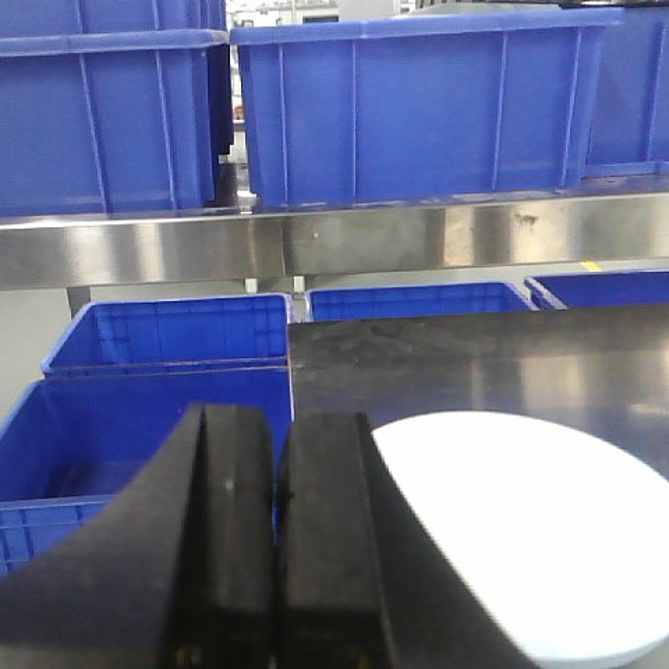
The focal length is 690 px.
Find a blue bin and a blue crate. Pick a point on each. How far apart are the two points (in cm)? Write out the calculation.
Blue bin: at (460, 298), depth ≈ 139.3 cm
Blue crate: at (473, 103), depth ≈ 65.2 cm
Gap across the image ≈ 27.2 cm
Depth gap = 139.3 - 65.2 = 74.1 cm
Straight-line distance = √(gap across the image² + depth gap²) = √(27.2² + 74.1²) = 78.9 cm
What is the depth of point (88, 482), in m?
1.073
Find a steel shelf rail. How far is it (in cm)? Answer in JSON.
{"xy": [661, 216], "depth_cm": 60.9}
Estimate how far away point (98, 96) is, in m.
0.615
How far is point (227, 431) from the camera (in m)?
0.108
